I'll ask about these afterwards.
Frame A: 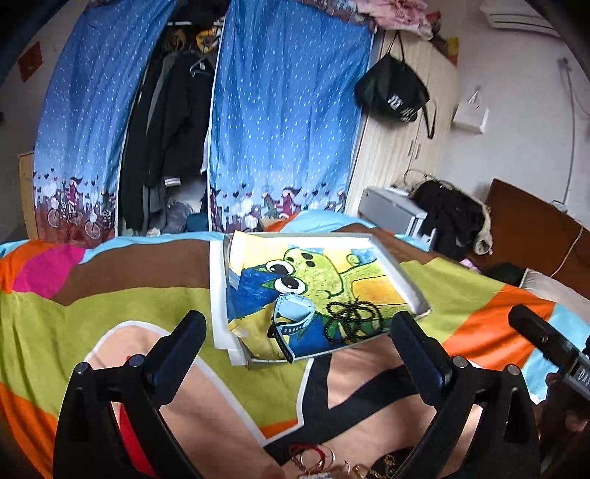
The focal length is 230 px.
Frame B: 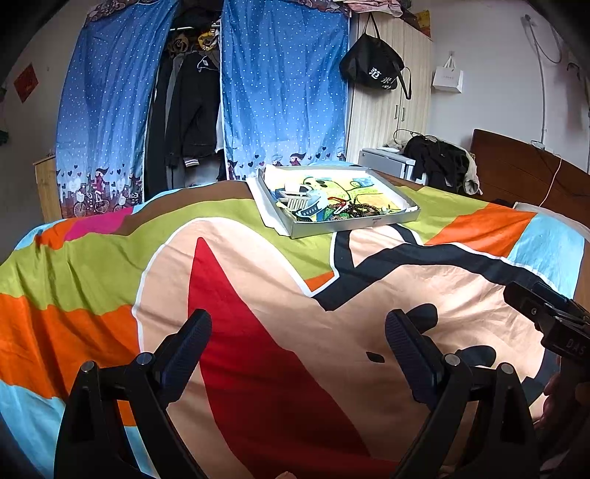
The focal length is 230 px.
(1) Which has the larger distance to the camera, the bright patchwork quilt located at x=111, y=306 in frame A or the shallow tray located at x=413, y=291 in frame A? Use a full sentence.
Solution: Seen from the camera, of the bright patchwork quilt located at x=111, y=306 in frame A and the shallow tray located at x=413, y=291 in frame A the further one is the shallow tray.
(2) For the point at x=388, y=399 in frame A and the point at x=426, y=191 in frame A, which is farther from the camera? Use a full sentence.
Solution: Depth comparison of the point at x=388, y=399 in frame A and the point at x=426, y=191 in frame A: the farther is the point at x=426, y=191 in frame A.
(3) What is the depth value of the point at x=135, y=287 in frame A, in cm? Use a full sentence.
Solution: The point at x=135, y=287 in frame A sits 27.8 cm from the camera.
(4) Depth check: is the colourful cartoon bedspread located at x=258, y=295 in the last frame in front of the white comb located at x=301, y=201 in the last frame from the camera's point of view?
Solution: yes
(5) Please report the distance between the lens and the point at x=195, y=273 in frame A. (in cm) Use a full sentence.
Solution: The point at x=195, y=273 in frame A is at a depth of 34.5 cm.
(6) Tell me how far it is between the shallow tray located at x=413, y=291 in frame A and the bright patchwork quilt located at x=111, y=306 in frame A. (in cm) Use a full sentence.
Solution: The shallow tray located at x=413, y=291 in frame A and the bright patchwork quilt located at x=111, y=306 in frame A are 53.9 cm apart.
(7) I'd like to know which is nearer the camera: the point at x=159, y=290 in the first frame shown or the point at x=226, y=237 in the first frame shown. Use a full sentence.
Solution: Weighing the point at x=159, y=290 in the first frame shown against the point at x=226, y=237 in the first frame shown for camera distance, the nearer is the point at x=159, y=290 in the first frame shown.
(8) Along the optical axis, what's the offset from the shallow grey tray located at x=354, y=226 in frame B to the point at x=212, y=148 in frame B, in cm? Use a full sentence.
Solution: How much farther the point at x=212, y=148 in frame B is than the shallow grey tray located at x=354, y=226 in frame B from the camera: 62.6 cm.
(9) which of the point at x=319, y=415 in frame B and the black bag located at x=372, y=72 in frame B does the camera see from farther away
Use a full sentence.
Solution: Measured from the camera, the farther of the point at x=319, y=415 in frame B and the black bag located at x=372, y=72 in frame B is the black bag located at x=372, y=72 in frame B.
